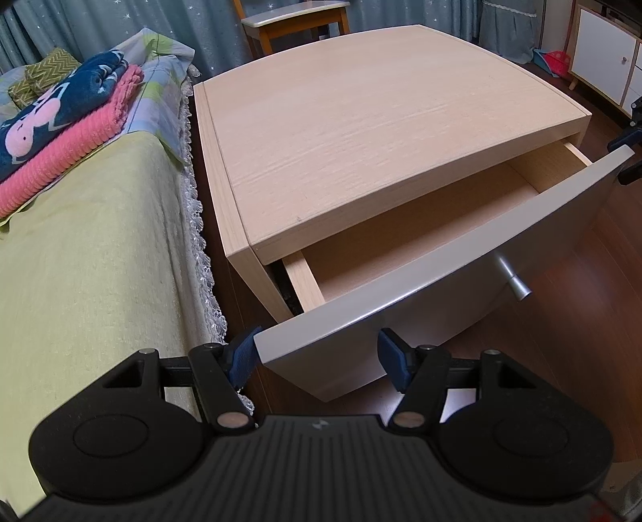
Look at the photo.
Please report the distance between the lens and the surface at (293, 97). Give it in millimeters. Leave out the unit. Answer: 245
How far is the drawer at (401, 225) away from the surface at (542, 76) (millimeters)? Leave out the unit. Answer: 1723
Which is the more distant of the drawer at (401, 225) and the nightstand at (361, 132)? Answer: drawer
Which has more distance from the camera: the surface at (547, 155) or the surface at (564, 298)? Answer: surface at (564, 298)
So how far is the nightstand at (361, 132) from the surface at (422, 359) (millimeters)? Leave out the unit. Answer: 162
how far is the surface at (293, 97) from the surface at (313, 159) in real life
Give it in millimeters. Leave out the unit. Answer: 105
